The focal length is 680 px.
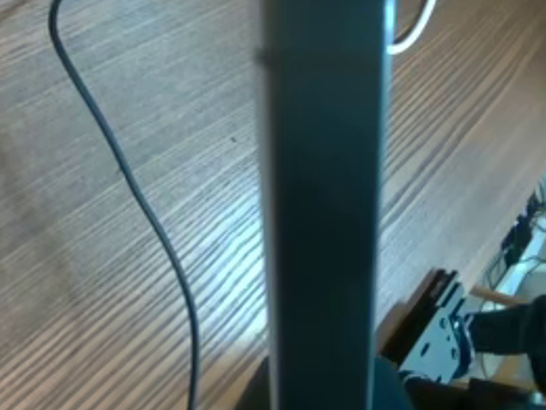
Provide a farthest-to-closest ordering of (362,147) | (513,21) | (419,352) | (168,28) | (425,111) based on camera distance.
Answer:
(513,21)
(425,111)
(419,352)
(168,28)
(362,147)

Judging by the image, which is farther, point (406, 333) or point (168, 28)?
point (406, 333)

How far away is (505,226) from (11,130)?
0.56 m

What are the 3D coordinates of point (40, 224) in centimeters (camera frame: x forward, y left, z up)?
(36.7, 12.1, -1.0)

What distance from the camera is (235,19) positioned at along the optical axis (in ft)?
1.49

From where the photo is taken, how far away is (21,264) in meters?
0.36

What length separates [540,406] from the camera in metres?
0.45

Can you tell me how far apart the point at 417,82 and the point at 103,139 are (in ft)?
1.07

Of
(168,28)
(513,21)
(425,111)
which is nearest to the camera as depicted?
(168,28)

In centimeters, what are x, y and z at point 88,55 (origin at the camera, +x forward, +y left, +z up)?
(38.1, 10.2, 8.4)

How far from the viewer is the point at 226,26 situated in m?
0.45

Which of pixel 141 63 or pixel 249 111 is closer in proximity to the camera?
pixel 141 63

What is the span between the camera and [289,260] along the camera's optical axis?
0.06 m

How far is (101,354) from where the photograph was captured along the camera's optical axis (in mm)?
397

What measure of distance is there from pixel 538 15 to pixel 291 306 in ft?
2.78

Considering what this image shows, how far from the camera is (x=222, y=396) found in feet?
1.52

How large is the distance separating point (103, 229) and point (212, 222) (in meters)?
0.08

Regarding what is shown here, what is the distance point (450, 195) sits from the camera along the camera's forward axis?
26.07 inches

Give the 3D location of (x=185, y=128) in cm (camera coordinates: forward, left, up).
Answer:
(43.0, 5.4, 4.9)

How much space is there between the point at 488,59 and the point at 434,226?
0.678 feet

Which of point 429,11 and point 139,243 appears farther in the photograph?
point 429,11

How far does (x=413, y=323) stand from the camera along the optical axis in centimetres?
60.4

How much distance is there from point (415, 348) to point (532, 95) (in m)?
0.38
